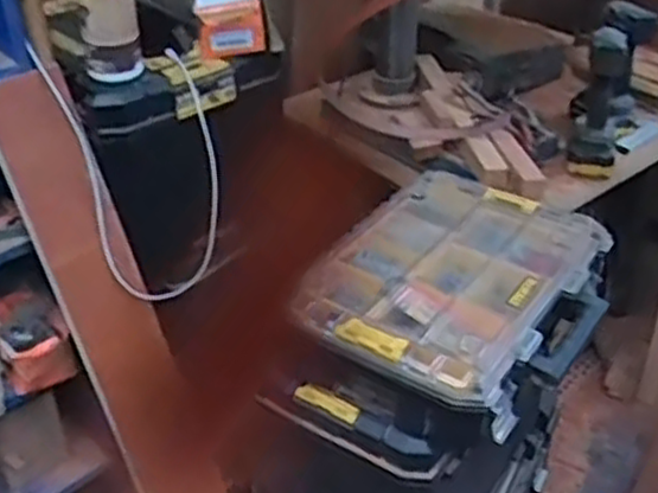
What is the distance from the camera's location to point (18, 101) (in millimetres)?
1078

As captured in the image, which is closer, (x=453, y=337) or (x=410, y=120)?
(x=453, y=337)

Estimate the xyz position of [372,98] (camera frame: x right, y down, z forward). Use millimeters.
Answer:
(82, -276, 1587)

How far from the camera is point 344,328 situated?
1.02 metres

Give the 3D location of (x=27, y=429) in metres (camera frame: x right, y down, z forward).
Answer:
(-0.493, 0.300, 1.422)

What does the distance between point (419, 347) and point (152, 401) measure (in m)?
0.43

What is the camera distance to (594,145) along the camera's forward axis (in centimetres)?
144.4

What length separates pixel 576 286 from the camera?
1125mm

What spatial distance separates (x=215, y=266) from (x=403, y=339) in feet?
1.62

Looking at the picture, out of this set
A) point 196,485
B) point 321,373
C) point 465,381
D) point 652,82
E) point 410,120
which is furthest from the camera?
point 652,82

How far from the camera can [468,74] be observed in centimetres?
154.8

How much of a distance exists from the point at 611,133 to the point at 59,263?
950 millimetres

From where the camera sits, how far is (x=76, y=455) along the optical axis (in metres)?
1.52

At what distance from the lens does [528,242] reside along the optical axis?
1.17 metres

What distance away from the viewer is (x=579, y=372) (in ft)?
6.45

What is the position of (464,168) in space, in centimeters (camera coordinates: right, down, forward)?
(22.3, -12.8, 139.4)

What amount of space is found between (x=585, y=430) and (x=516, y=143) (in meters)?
0.84

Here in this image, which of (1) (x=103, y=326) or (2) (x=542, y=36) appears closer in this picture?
(1) (x=103, y=326)

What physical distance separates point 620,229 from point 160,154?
963 mm

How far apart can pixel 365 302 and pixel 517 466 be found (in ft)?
1.59

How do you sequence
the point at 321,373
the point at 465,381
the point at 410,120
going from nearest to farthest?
1. the point at 465,381
2. the point at 321,373
3. the point at 410,120

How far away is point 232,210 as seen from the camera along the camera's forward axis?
1386 millimetres

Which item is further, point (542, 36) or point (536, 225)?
point (542, 36)
